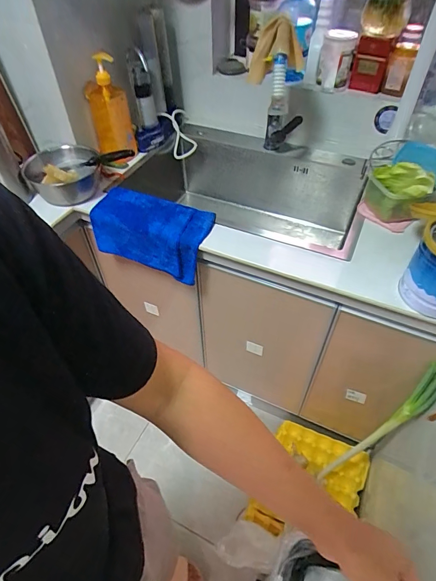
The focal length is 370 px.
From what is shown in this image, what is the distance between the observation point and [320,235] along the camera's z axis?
114.7cm

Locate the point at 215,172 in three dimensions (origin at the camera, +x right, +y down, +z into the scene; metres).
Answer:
(-0.007, -0.378, 1.167)

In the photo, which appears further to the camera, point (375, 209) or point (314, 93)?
point (314, 93)

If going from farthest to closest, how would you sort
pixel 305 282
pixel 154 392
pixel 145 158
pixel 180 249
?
1. pixel 145 158
2. pixel 180 249
3. pixel 305 282
4. pixel 154 392

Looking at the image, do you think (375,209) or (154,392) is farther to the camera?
(375,209)

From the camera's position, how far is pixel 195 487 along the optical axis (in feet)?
3.878

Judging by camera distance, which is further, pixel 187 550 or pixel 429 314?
pixel 187 550

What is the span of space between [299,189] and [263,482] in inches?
35.94

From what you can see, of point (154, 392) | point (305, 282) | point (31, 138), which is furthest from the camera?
point (31, 138)

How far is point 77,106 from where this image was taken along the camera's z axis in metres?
0.973

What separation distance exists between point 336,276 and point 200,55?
30.35 inches

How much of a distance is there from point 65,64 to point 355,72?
2.485 ft

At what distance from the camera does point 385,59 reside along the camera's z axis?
0.921m

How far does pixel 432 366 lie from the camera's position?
2.589 ft

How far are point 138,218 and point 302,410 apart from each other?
30.68 inches

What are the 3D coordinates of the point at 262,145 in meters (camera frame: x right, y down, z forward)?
(0.130, -0.426, 1.069)

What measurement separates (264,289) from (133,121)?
60.2cm

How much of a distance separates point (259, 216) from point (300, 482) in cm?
96.9

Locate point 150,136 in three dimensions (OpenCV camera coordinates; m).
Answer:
(-0.192, -0.440, 1.043)

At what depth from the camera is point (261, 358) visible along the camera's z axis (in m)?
1.065

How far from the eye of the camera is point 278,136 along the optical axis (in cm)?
101.0

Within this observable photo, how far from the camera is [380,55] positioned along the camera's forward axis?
3.076 feet

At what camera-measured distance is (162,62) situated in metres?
1.018
